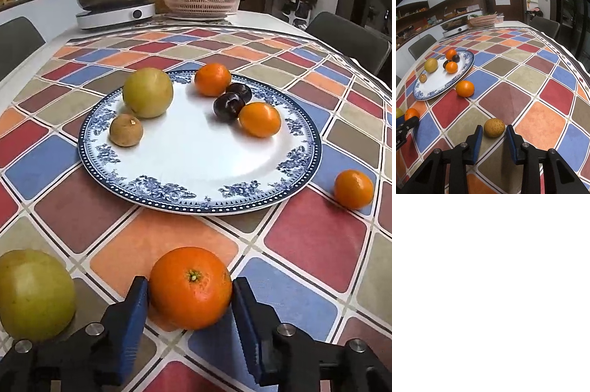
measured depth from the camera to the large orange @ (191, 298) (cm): 9.3
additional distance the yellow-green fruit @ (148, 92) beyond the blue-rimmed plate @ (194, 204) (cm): 4.9
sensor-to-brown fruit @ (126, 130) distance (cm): 18.8
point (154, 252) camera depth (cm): 14.2
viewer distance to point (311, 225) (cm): 15.8
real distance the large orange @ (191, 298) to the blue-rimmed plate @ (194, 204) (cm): 6.7
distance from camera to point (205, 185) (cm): 16.7
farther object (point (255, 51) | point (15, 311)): point (255, 51)
